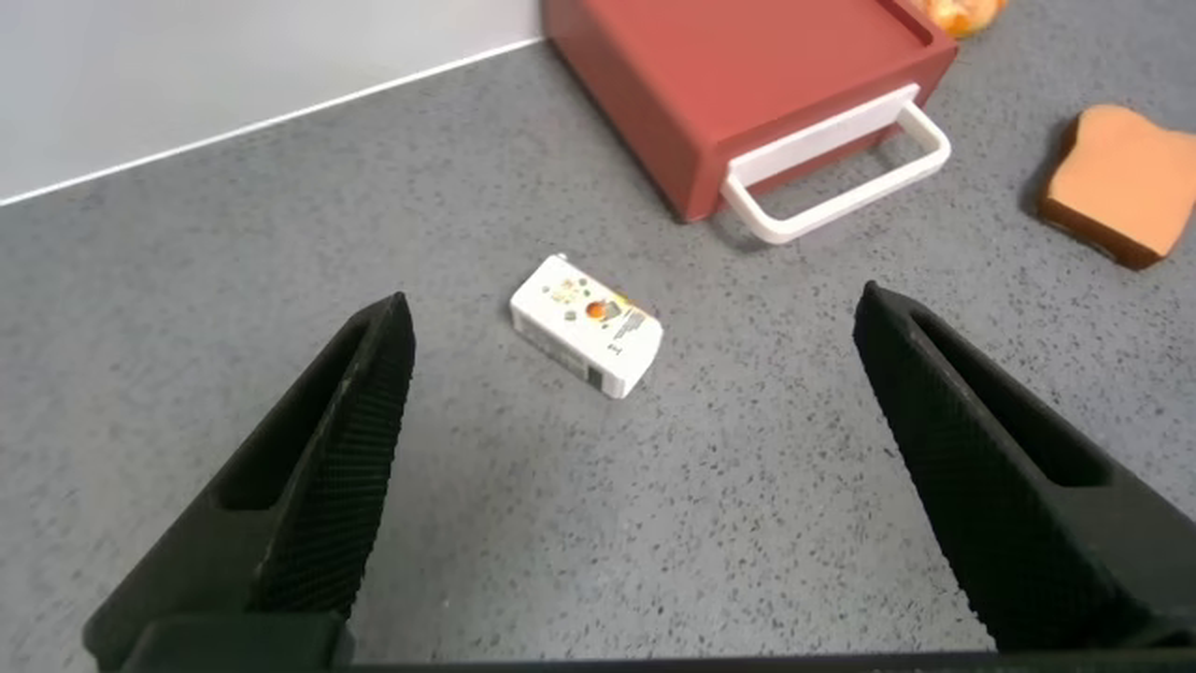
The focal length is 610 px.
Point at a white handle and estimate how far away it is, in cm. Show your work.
Position in the image: (787, 152)
Endpoints: (816, 125), (854, 209)
Apparent span = sqrt((854 - 816)^2 + (209 - 125)^2) = 92 px
Physical span: about 5.9 cm
Depth = focal length * physical span / apparent span = 610 * 5.9 / 92 = 39.1 cm
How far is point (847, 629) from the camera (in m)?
0.302
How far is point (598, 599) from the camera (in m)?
0.307
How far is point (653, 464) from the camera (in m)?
0.338
